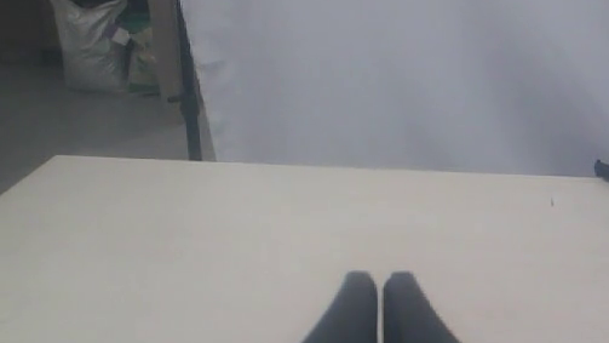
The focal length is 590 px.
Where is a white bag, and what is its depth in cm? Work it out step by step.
Location: (95, 59)
Edges: (84, 90), (85, 8)
Span in the image = √((85 - 84)² + (90 - 8)²) = 82 px
Physical span ≈ 41.6 cm
Depth = focal length × physical span / span in the image = 590 × 41.6 / 82 = 299.3 cm
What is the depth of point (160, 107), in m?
3.005
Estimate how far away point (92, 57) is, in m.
3.062
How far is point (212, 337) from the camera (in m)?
0.443
